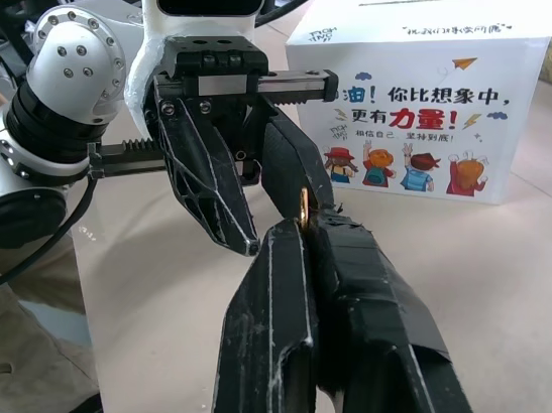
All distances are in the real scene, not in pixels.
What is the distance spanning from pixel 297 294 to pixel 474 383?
23.2cm

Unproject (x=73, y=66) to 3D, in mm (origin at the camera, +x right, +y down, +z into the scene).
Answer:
(-116, -80, 215)

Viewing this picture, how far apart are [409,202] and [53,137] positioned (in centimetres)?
27.5

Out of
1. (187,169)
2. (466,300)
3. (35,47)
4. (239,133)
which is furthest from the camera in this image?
(466,300)

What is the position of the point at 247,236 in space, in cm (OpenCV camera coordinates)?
(-0.8, 0.8, 10.4)

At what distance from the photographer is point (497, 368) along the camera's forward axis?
245 mm

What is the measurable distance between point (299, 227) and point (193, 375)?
0.756 feet

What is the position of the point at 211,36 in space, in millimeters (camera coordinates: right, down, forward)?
(-27, -72, 163)

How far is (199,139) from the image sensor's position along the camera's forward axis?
0.417 ft

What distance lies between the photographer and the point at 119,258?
0.368 meters

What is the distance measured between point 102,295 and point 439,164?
304mm

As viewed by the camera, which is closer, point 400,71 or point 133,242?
point 400,71

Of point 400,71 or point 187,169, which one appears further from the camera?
point 400,71

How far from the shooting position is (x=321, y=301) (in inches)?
2.71

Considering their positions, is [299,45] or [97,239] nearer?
[299,45]

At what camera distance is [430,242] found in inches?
12.35

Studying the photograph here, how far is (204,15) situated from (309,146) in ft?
0.235

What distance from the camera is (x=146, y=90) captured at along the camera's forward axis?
16.6 cm

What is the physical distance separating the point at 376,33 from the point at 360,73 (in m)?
0.028

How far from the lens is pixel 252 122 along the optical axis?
161 mm

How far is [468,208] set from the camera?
322mm

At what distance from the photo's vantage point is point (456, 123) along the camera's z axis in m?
0.278

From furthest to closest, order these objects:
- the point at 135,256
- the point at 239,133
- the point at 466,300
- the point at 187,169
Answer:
the point at 135,256 > the point at 466,300 > the point at 239,133 > the point at 187,169
